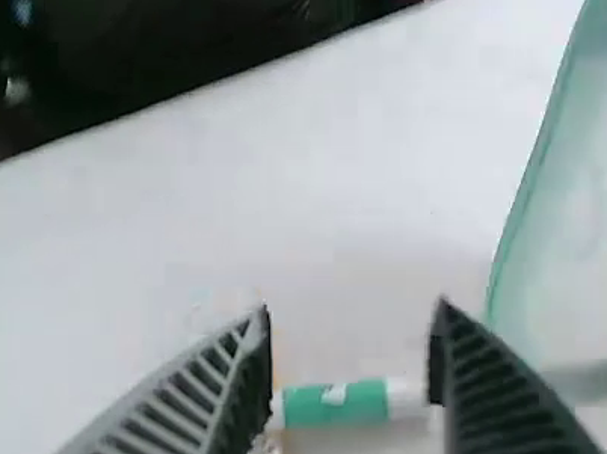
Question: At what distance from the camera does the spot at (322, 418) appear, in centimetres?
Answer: Around 30.6 cm.

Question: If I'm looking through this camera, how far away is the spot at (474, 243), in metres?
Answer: Around 0.368 m.

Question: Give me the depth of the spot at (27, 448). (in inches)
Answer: Around 13.8 in.

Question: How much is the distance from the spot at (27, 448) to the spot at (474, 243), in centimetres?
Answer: Around 25.2 cm.

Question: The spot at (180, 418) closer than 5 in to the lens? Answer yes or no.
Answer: Yes.

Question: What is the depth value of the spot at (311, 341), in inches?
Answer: Around 13.7 in.

